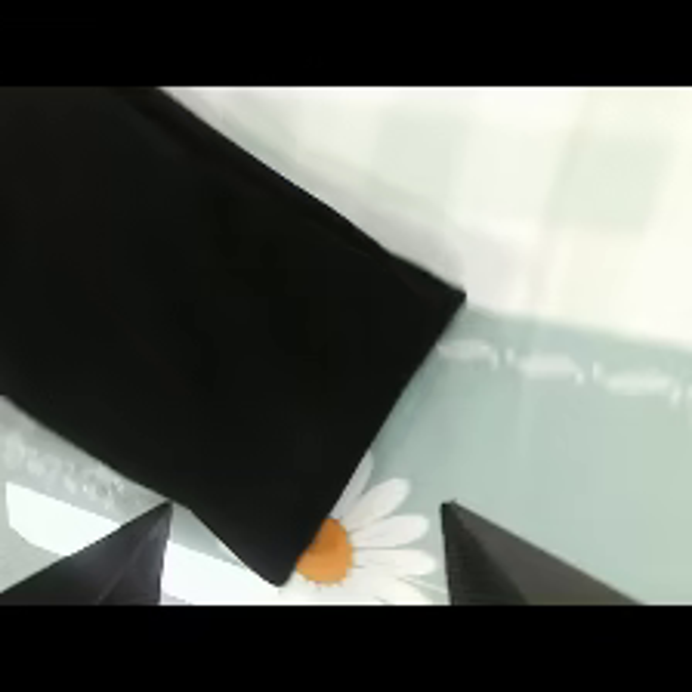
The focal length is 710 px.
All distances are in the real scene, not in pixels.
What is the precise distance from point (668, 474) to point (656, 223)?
0.100 meters

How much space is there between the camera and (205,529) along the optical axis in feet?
1.289

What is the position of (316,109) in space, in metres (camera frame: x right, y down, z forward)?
(0.008, -0.128, 0.331)

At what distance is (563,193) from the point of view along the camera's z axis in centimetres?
29.0

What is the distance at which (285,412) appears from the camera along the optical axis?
0.345 m

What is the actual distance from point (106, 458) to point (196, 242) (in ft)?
0.451

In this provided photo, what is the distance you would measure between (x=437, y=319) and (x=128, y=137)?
0.174m

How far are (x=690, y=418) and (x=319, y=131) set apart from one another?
7.99 inches

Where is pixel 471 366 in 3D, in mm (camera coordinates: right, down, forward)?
(76, -8, 316)

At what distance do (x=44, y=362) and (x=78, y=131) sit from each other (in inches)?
4.94

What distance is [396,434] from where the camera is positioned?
0.337 meters

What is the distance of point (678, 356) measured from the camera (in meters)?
0.280

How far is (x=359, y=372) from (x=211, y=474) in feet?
0.327

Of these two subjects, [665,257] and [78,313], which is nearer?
[665,257]

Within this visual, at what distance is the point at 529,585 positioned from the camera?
14.1cm

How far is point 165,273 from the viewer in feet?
1.156

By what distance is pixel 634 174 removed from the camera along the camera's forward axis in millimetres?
278

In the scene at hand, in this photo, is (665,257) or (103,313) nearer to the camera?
(665,257)

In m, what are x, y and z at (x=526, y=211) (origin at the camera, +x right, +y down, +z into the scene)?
(0.095, -0.073, 0.298)

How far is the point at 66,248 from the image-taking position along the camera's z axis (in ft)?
1.215
